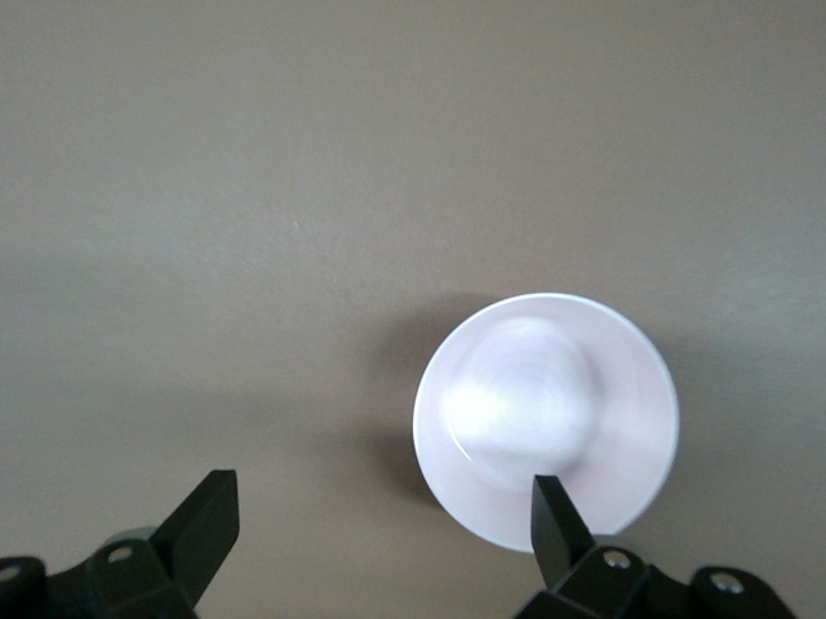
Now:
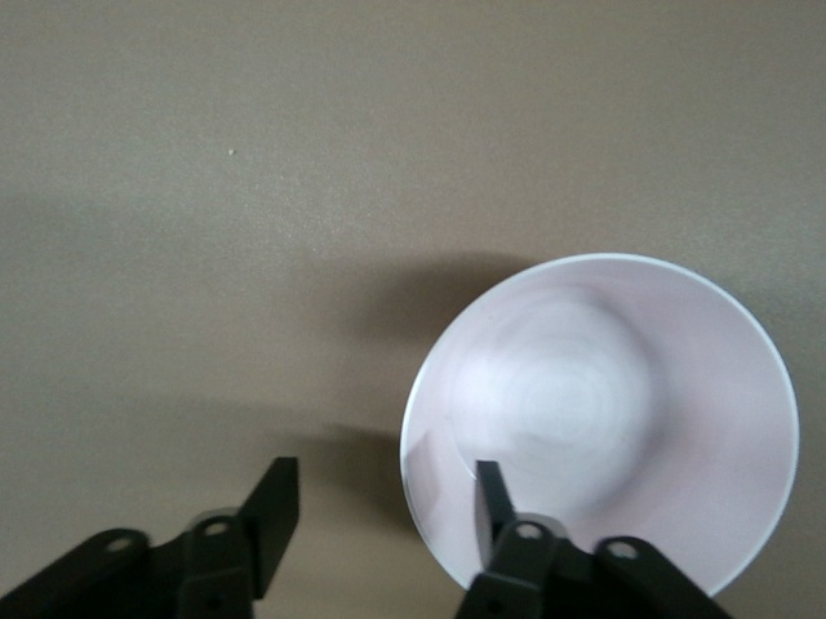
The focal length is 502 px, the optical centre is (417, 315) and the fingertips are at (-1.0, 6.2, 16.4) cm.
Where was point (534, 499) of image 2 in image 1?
[510, 470]
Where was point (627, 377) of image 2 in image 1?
[574, 382]
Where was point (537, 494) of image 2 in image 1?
[512, 466]
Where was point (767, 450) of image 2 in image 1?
[658, 440]
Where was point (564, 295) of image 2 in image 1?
[527, 323]
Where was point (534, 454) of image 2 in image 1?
[509, 438]
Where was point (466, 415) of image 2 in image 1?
[458, 409]
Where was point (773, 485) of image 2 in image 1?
[659, 464]
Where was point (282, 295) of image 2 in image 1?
[329, 323]
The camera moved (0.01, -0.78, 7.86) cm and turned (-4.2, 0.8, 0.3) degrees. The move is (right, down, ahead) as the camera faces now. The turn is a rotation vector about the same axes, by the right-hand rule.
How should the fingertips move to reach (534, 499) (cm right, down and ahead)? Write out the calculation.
Match in image 1: (510, 470)
Lens distortion: small
Corrected for the turn = (510, 470) rotated by (4.2, -0.8, -0.3) degrees = (502, 430)
Parallax in y = 430 - 499 = -69 px
Pixels from centre = 430 - 315 = 115 px
Depth = (focal length * move down - pixels from centre * move ahead) / parallax = (502 * (-0.78) - 115 * 7.86) / (-69) = (-391.56 - 903.9) / (-69) = -1295.46 / (-69) = 18.8 cm
Right of the camera = (x - centre x) * depth / focal length = (534 - 417) * 18.8 / 502 = 4.4 cm
Down from the camera = (y - centre y) * depth / focal length = (499 - 315) * 18.8 / 502 = 6.9 cm
From the fingertips = (right, down, depth) - fingertips = (4.4, 6.9, 18.8) - (-1.0, 6.2, 16.4) = (5.4, 0.7, 2.4) cm
Between the fingers? no
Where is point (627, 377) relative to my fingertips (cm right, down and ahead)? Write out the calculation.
Match in image 1: (574, 382)
Lens distortion: small
Corrected for the turn = (574, 382) rotated by (4.2, -0.8, -0.3) degrees = (566, 344)
Parallax in x = 566 - 627 = -61 px
Pixels from centre = 566 - 417 = 149 px
Depth = (focal length * move right - pixels from centre * move ahead) / parallax = (502 * 0.01 - 149 * 7.86) / (-61) = (5.02 - 1171.14) / (-61) = -1166.12 / (-61) = 19.1 cm
Right of the camera = (x - centre x) * depth / focal length = (627 - 417) * 19.1 / 502 = 8.0 cm
Down from the camera = (y - centre y) * depth / focal length = (377 - 315) * 19.1 / 502 = 2.4 cm
From the fingertips = (right, down, depth) - fingertips = (8.0, 2.4, 19.1) - (-1.0, 6.2, 16.4) = (9.0, -3.8, 2.7) cm
Between the fingers? no
